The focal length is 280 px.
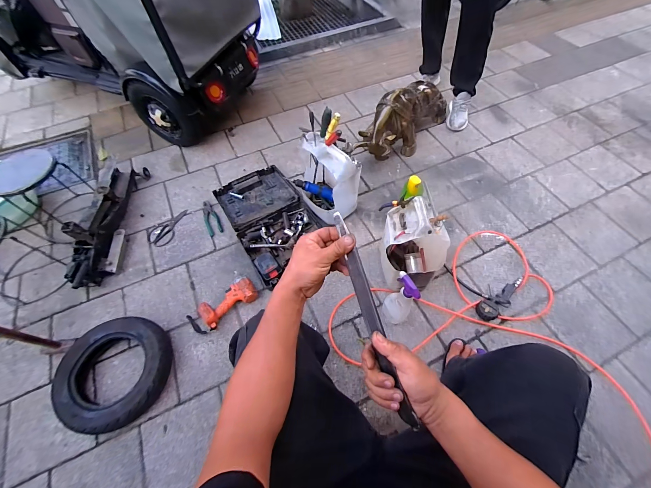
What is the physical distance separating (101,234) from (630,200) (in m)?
2.33

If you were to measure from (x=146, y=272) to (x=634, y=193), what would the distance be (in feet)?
7.27

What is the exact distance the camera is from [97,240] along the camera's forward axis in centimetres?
111.5

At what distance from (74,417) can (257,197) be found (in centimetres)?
94.9

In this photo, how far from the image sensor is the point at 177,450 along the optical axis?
2.738 ft

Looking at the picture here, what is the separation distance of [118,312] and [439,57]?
6.581 ft

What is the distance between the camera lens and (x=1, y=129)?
5.403ft

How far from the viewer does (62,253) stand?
50.38 inches

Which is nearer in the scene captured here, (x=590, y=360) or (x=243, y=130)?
(x=590, y=360)

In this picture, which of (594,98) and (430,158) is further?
(594,98)

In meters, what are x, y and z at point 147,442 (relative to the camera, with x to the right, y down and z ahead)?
(-0.539, 0.601, 0.844)

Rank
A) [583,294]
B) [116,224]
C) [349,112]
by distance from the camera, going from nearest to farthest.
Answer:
[583,294]
[116,224]
[349,112]

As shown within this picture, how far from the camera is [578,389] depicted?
469 millimetres

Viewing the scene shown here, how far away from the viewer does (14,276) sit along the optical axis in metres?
1.16

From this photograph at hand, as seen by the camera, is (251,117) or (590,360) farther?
(251,117)

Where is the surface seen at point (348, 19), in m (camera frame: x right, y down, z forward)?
(0.192, -1.841, 2.288)

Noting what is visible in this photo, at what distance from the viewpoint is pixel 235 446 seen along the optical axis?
37.2 cm

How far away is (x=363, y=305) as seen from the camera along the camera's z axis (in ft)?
1.50

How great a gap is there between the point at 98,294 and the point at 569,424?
1.51 meters

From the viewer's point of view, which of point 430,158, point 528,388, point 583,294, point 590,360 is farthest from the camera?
point 430,158

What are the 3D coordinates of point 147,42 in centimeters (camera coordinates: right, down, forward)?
(-64.0, -72.7, 100.6)

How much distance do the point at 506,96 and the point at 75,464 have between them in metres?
2.51

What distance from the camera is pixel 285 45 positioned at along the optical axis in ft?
6.17
